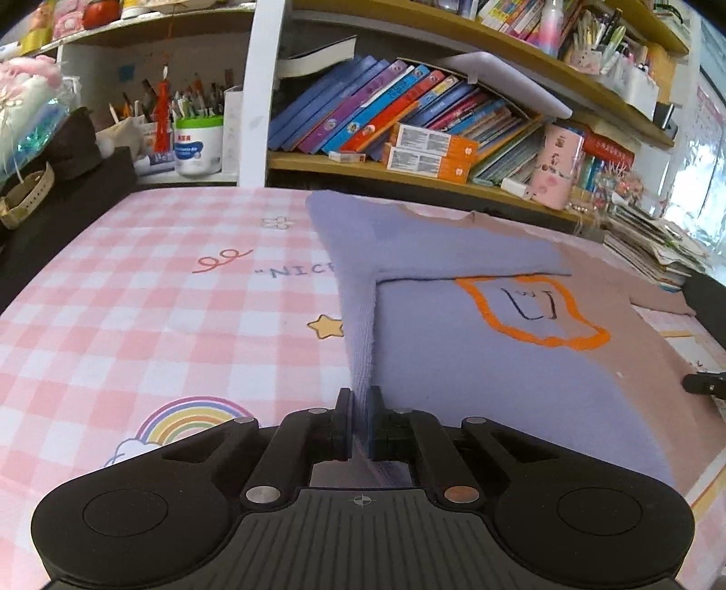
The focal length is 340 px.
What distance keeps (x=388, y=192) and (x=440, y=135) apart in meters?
0.135

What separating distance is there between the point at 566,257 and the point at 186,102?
0.706m

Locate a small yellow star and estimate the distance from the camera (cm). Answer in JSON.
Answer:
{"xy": [325, 327], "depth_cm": 23.2}

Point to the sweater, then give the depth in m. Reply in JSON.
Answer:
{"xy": [361, 345], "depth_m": 0.207}

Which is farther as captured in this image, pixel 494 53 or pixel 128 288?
pixel 494 53

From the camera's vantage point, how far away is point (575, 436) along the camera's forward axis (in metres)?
0.162

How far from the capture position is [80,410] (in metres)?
0.134

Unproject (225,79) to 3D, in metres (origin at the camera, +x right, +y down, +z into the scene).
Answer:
(-0.278, -0.470, 0.521)

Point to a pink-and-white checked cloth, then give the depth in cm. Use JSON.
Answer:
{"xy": [149, 317], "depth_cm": 20.6}

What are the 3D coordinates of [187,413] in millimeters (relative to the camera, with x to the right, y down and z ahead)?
(-92, 52, 155)

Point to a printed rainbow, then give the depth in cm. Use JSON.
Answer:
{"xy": [191, 420], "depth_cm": 15.2}

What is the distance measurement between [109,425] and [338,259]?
9.13 inches

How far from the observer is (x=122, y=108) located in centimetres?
47.5

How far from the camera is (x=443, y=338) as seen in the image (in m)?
0.227

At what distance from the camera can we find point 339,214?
1.242 ft

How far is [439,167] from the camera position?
0.526 meters

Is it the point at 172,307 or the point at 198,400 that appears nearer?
the point at 198,400

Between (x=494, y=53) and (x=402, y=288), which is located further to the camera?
(x=494, y=53)

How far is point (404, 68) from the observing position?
0.467 metres

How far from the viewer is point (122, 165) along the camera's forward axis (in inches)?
15.35

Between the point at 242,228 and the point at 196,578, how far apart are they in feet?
1.152
